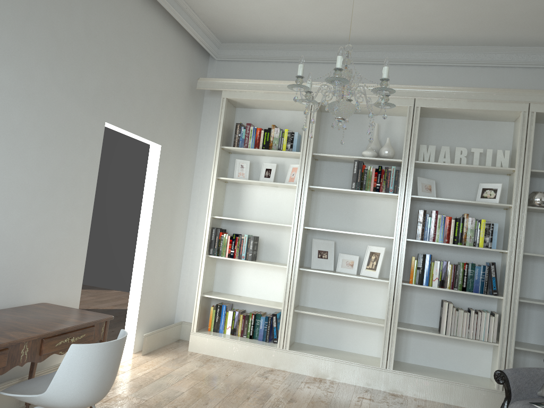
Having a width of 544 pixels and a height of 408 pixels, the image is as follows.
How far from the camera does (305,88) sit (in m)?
2.54

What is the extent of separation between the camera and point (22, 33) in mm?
2839

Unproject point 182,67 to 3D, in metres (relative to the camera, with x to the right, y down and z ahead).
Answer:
(-0.91, -1.40, 4.81)

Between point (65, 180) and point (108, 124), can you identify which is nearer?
point (65, 180)

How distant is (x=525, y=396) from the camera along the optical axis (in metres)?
3.16

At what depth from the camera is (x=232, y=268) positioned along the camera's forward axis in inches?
202

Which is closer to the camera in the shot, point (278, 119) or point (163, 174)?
point (163, 174)

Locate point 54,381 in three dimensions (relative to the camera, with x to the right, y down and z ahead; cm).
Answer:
(-97, 79, 209)

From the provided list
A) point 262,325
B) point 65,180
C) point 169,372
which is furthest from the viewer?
point 262,325

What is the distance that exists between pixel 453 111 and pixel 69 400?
389 cm

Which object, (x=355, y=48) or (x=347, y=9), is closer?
(x=347, y=9)

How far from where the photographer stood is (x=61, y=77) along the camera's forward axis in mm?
3192

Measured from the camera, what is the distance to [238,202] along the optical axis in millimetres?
5182

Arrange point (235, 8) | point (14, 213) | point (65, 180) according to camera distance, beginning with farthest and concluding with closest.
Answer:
point (235, 8) → point (65, 180) → point (14, 213)

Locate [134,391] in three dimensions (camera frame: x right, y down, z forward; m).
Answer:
(-1.03, 1.40, 3.52)

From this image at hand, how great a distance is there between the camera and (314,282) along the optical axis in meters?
4.89

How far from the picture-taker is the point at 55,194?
325 centimetres

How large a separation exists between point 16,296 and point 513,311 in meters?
3.87

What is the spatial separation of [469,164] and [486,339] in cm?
156

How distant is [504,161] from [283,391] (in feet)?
9.32

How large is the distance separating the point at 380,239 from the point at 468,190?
972mm

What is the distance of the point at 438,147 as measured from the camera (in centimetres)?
468

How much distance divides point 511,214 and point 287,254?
2.17 metres
